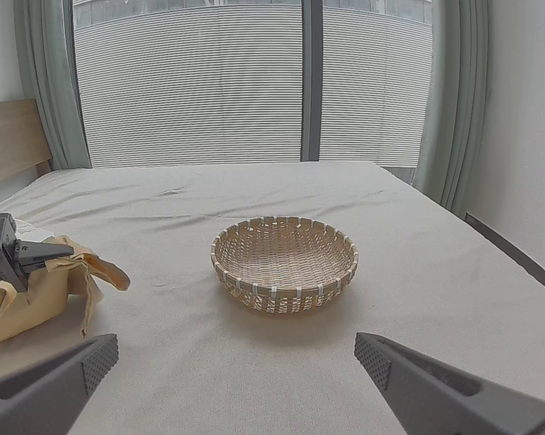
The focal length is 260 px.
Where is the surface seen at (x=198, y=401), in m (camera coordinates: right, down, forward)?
(-0.089, 0.241, 0.281)

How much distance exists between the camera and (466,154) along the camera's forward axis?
1362 mm

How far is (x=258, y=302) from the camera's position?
393 millimetres

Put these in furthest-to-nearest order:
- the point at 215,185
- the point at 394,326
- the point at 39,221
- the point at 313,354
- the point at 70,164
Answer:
the point at 70,164 → the point at 215,185 → the point at 39,221 → the point at 394,326 → the point at 313,354

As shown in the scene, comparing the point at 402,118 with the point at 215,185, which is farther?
the point at 402,118

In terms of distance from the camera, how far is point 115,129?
1319mm

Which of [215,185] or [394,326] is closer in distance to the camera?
[394,326]

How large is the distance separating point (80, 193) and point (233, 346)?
0.970 meters

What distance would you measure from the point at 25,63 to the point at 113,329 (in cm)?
166.9

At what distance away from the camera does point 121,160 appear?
140.0cm

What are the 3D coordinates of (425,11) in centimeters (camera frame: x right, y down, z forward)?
(93.9, -117.7, 113.8)

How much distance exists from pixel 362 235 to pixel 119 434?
2.169 feet

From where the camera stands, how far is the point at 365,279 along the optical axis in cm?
51.5

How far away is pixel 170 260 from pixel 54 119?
4.378 feet

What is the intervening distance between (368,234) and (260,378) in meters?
0.491

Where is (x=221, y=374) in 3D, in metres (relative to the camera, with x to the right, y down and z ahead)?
(-0.066, 0.219, 0.320)

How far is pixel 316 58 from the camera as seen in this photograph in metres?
1.213

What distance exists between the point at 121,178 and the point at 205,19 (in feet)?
3.234

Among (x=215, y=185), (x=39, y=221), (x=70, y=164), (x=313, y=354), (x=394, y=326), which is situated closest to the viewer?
(x=313, y=354)

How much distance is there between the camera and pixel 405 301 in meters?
0.453

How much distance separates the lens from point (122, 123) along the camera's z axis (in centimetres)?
131.1

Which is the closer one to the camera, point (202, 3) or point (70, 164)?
point (202, 3)

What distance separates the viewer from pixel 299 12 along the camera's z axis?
1.204 metres
